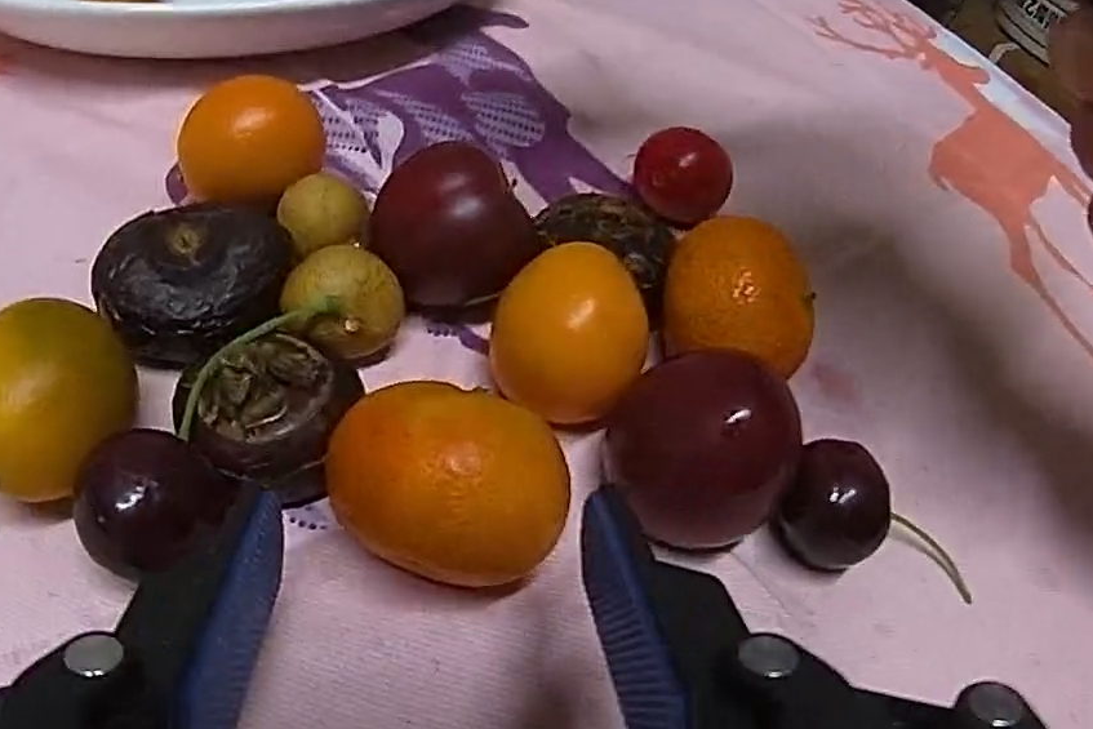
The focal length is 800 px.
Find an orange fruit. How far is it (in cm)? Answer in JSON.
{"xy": [452, 483], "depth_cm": 12.3}
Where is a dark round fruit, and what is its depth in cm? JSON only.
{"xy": [831, 518], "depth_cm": 14.4}
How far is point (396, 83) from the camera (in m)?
0.256
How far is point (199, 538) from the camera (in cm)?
12.6
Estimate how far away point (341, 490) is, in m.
0.130
